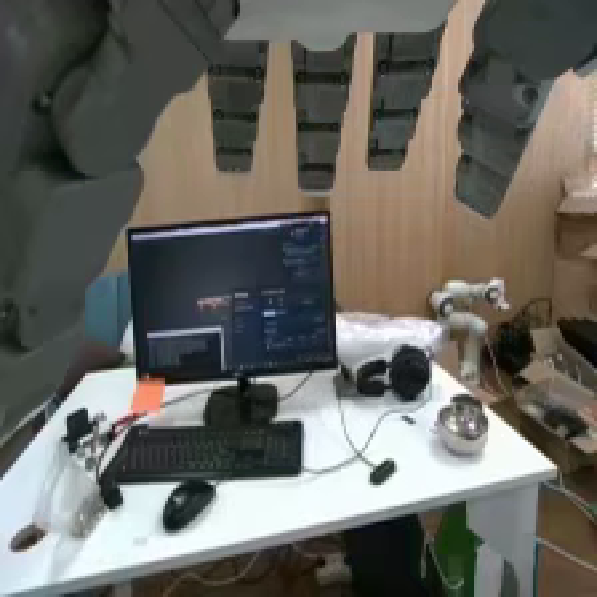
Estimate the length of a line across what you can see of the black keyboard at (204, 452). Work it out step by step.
Actual span ≈ 43.0 cm
Endpoints: (115, 455), (298, 449)
Span in the image = √((298 − 115)² + (455 − 449)²) = 183 px
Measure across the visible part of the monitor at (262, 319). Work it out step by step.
Actual span ≈ 53.9 cm
Endpoints: (133, 329), (333, 314)
Span in the image = √((333 − 133)² + (329 − 314)²) = 201 px
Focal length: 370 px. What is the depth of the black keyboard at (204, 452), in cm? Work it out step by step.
Depth = focal length × actual span / span in the image = 370 × 43.0 / 183 = 86.9 cm
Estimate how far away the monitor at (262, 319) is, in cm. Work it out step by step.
Depth = focal length × actual span / span in the image = 370 × 53.9 / 201 = 99.2 cm
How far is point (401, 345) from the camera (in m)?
1.11
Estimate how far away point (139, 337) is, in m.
0.98
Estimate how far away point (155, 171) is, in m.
2.51
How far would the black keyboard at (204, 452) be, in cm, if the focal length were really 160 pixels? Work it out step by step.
Depth = focal length × actual span / span in the image = 160 × 43.0 / 183 = 37.6 cm
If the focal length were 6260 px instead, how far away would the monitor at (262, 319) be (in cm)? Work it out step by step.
Depth = focal length × actual span / span in the image = 6260 × 53.9 / 201 = 1678.7 cm
